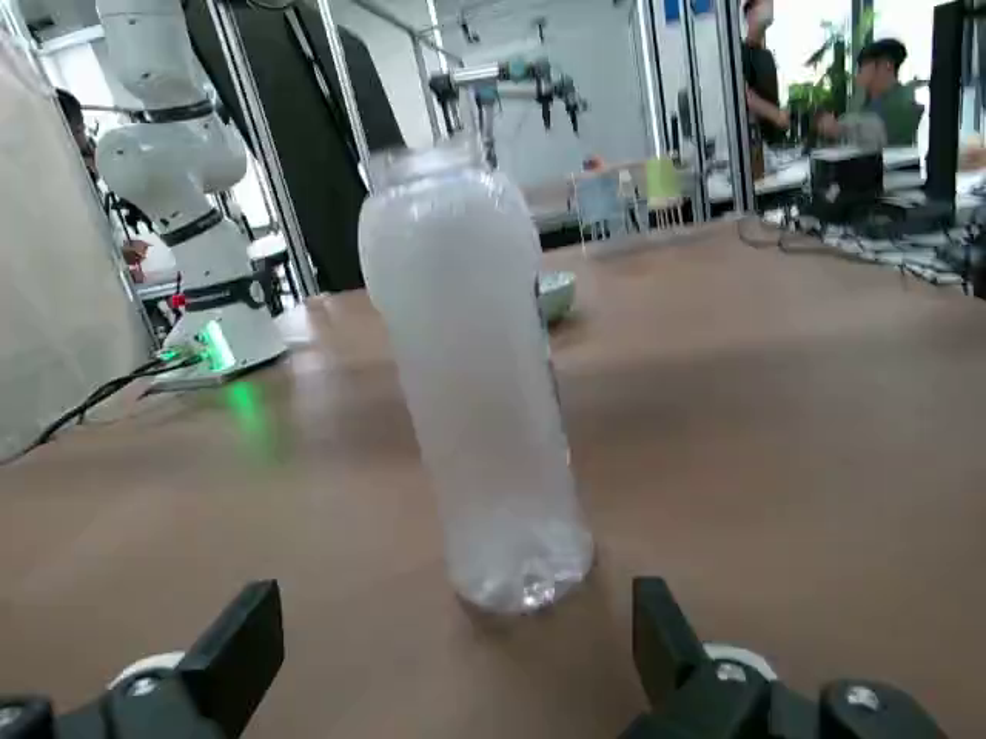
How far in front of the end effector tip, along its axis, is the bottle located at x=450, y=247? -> 123 mm.
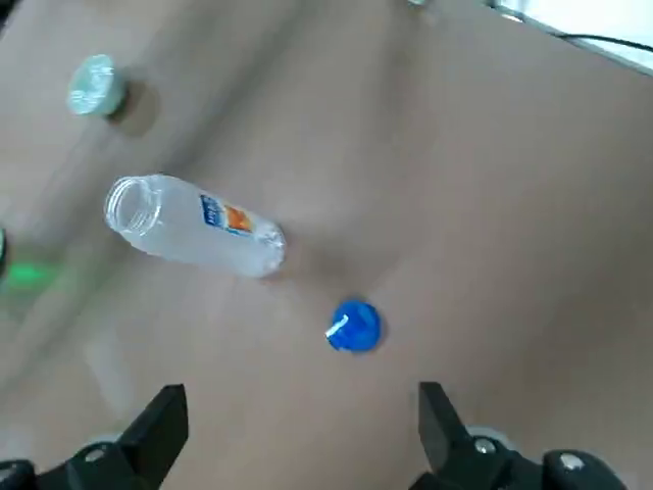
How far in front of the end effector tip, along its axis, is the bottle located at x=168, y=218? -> 251 mm.
